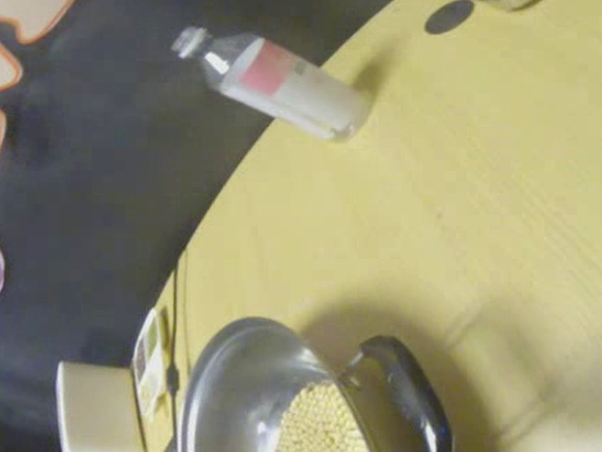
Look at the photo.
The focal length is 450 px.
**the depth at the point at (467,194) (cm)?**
26.5 cm.

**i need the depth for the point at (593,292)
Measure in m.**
0.173 m.

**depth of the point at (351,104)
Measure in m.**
0.392 m.

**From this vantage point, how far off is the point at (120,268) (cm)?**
69.9 cm.

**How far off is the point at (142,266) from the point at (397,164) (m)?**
0.523 m.

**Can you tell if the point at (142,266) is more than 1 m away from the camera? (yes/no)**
No.

